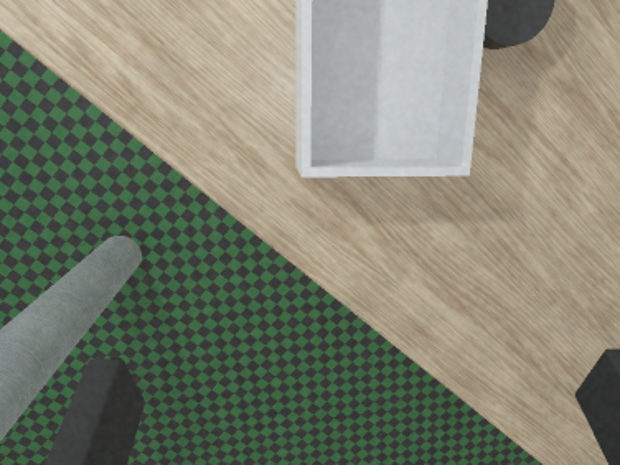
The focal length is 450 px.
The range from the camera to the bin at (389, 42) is 35.0 centimetres.
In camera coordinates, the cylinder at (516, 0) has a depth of 33.0 centimetres.
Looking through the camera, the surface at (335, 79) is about 35.4 centimetres away.
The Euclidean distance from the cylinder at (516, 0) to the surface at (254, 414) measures 108.0 centimetres.
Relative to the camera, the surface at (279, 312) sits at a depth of 107.8 centimetres.
